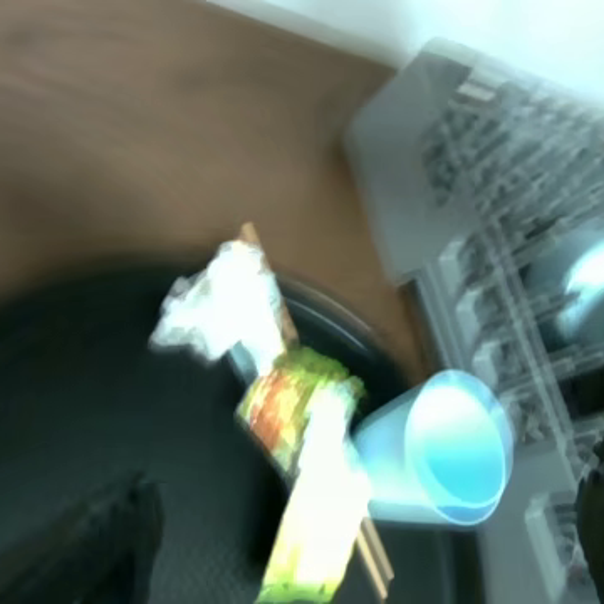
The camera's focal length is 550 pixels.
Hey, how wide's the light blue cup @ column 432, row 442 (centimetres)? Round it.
Around 9 cm.
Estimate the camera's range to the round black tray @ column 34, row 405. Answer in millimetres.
Around 261 mm.
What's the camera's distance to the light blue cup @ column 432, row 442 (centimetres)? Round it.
Around 35 cm.
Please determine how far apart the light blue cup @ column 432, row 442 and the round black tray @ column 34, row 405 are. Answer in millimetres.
Around 226 mm.
